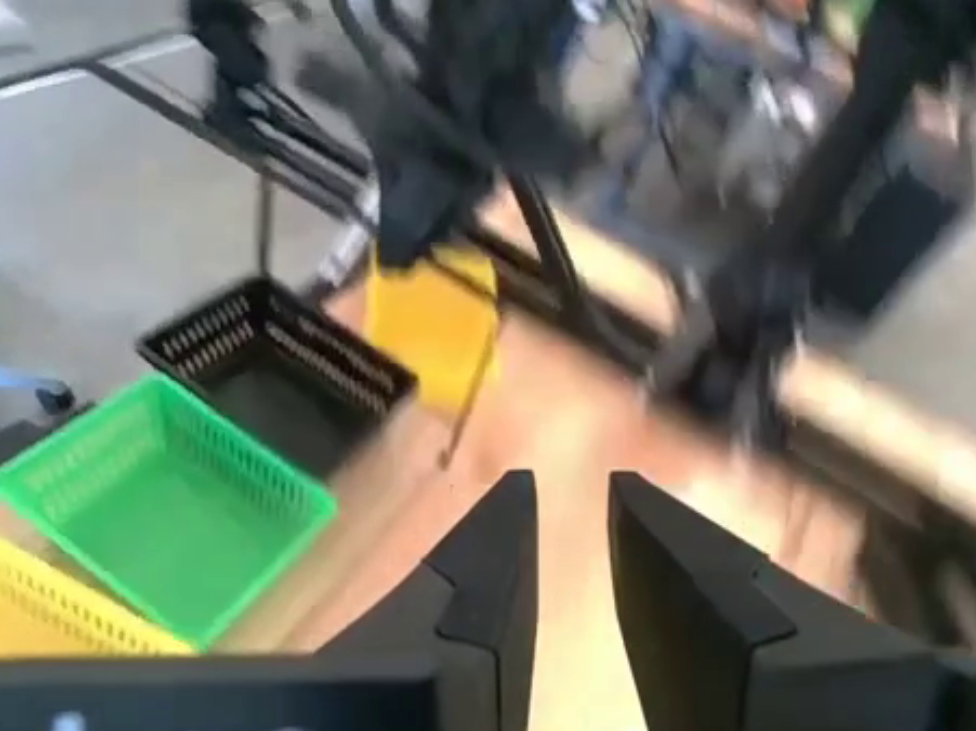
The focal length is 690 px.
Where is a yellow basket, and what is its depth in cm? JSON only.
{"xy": [429, 321], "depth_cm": 61.6}
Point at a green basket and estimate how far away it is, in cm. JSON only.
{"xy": [176, 507], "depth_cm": 44.1}
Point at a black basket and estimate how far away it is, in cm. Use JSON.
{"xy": [286, 370], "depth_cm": 53.6}
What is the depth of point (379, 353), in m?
0.50
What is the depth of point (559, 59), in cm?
34.8
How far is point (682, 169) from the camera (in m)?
2.26
